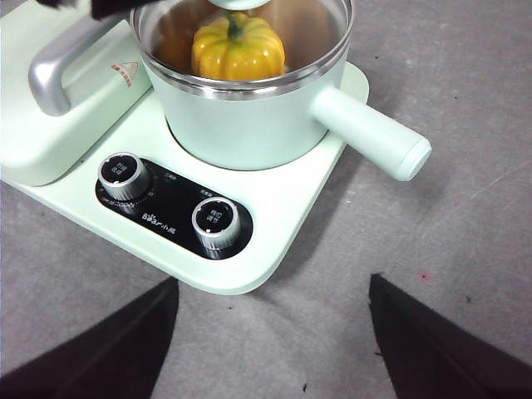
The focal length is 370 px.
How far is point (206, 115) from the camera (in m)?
0.26
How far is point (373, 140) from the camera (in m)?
0.24
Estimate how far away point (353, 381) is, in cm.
27.5
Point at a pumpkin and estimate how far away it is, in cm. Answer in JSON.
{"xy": [237, 43], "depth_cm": 30.9}
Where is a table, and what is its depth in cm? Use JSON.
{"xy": [465, 250], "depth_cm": 32.7}
